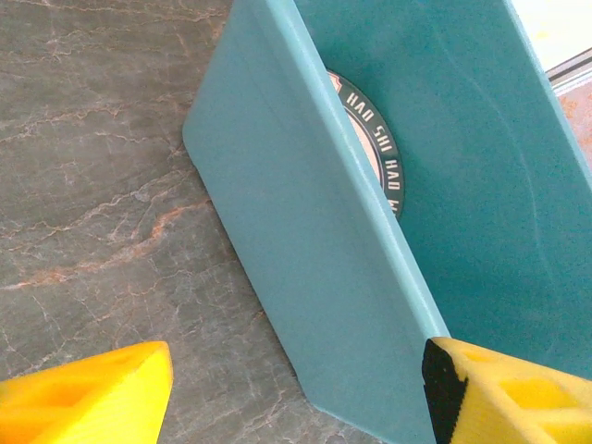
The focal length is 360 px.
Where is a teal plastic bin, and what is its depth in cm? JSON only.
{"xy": [487, 250], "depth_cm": 33.6}
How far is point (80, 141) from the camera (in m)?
0.261
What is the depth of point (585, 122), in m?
0.638
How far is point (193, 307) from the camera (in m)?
0.277
